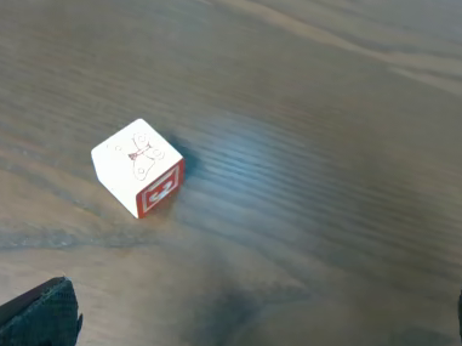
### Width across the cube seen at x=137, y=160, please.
about 39 mm

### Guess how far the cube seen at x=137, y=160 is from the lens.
about 180 mm

